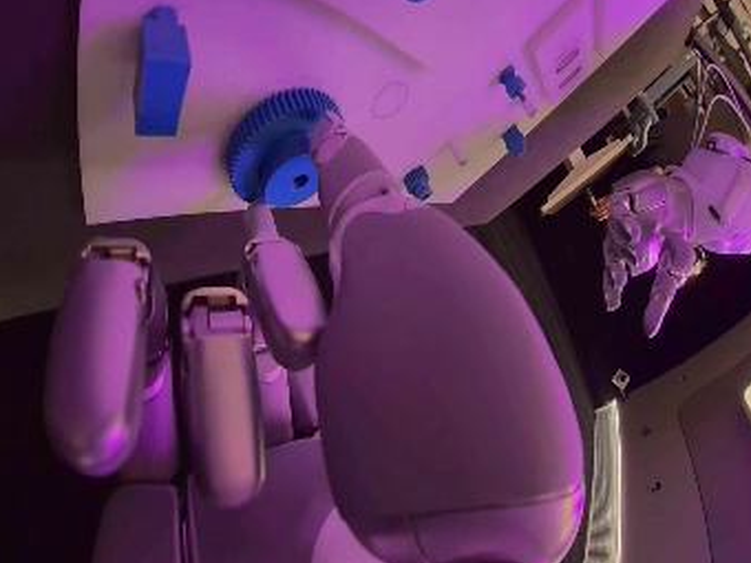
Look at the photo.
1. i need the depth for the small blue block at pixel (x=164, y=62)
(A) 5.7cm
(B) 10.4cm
A
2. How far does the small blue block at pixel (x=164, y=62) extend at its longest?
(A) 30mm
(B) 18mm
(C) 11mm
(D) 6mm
A
